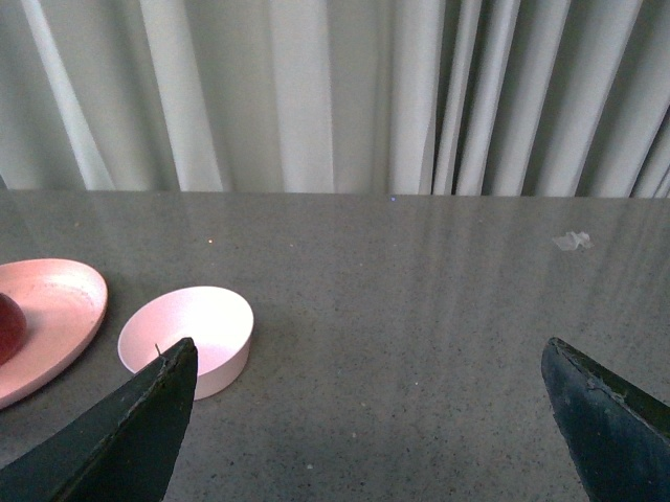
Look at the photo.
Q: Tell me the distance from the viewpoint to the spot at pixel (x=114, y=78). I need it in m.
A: 0.649 meters.
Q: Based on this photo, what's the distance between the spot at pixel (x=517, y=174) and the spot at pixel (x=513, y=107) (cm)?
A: 11.2 centimeters.
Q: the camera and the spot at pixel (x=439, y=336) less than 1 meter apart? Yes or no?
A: Yes.
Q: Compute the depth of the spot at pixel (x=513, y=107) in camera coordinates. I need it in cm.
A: 62.9 centimeters.
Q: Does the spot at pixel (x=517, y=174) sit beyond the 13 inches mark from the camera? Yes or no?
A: Yes.
